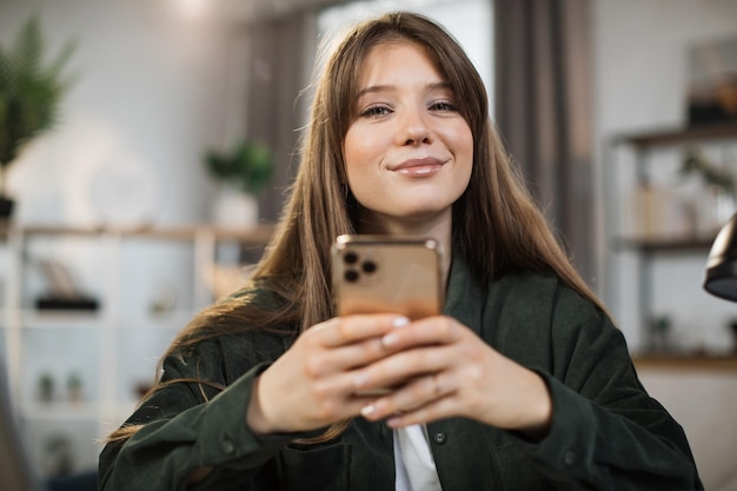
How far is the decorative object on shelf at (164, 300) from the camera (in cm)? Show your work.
Endpoints: (149, 303), (177, 303)
True size ~ 14.5 cm
Size in the image = 177 - 149 = 28 px
Focal length ~ 880 px
Depth = focal length * true size / size in the image = 880 * 14.5 / 28 = 455.7 cm
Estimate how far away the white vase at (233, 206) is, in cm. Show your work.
Endpoints: (213, 206), (258, 206)
True size ~ 24.1 cm
Size in the image = 258 - 213 = 45 px
Depth = focal length * true size / size in the image = 880 * 24.1 / 45 = 471.3 cm
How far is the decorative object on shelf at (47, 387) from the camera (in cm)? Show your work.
Endpoints: (45, 372), (45, 402)
True size ~ 15.8 cm
Size in the image = 402 - 372 = 30 px
Depth = focal length * true size / size in the image = 880 * 15.8 / 30 = 463.5 cm
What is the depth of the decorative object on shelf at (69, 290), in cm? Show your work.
Endpoints: (35, 302), (99, 302)
True size ~ 32.1 cm
Size in the image = 99 - 35 = 64 px
Depth = focal length * true size / size in the image = 880 * 32.1 / 64 = 441.4 cm
